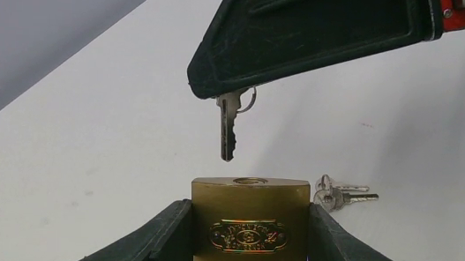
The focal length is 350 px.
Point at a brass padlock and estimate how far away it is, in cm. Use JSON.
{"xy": [250, 219], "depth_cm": 13.5}
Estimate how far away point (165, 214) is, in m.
0.124
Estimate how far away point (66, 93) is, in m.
0.485
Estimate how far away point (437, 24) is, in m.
0.100
